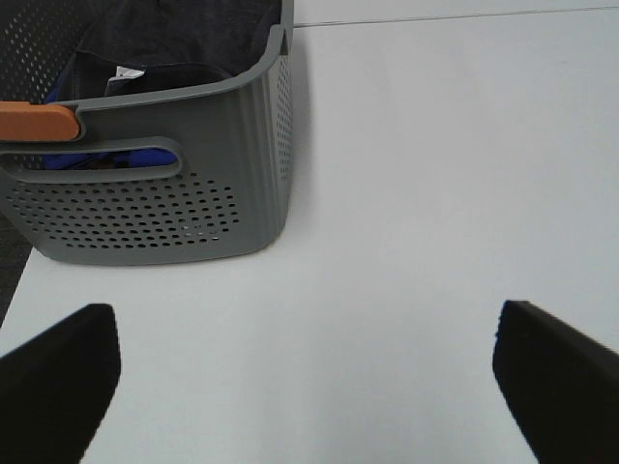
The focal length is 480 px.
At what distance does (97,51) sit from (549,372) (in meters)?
0.535

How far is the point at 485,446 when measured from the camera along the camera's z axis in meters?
0.328

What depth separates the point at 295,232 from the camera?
45.2 cm

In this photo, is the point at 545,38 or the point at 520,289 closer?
the point at 520,289

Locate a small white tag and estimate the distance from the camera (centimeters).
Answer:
(128, 73), 43.0 centimeters

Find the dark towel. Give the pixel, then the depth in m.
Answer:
(170, 43), 0.525 m

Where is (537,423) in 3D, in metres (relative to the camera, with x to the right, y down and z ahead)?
(0.050, 0.046, 0.104)

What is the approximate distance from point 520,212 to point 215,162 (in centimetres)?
29.5

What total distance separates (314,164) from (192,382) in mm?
249

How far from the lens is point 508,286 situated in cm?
40.5

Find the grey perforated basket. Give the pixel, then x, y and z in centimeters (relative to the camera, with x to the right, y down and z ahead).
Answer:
(202,202), at (-8.1, -0.6, 36.6)

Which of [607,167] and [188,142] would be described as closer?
[188,142]

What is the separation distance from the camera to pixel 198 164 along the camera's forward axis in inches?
13.07

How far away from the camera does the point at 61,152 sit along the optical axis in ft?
0.994

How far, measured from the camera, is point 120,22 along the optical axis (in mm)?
515

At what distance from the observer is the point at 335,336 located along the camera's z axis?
38.3 cm

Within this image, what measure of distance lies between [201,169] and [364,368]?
0.632 ft

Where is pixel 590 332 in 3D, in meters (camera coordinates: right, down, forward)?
(0.220, 0.095, 0.376)

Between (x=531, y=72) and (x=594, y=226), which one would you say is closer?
(x=594, y=226)

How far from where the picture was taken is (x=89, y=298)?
0.418 meters
